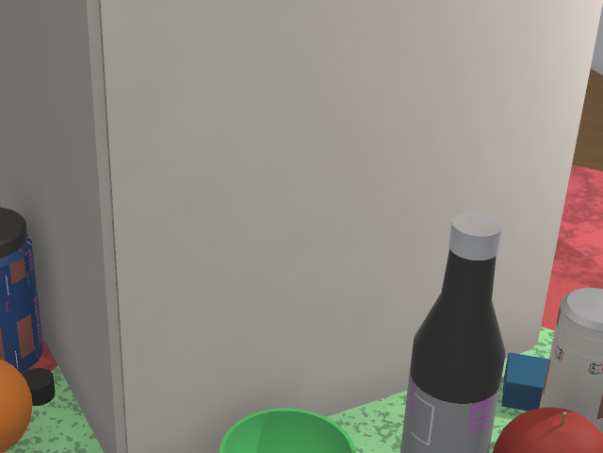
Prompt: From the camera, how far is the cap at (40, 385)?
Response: 80.5 centimetres

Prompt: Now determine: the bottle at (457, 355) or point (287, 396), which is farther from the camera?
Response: Point (287, 396)

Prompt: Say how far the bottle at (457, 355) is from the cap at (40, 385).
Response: 35.1 centimetres

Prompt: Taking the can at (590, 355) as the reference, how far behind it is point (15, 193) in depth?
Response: 14.4 centimetres

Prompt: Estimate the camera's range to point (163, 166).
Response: 63.2 centimetres

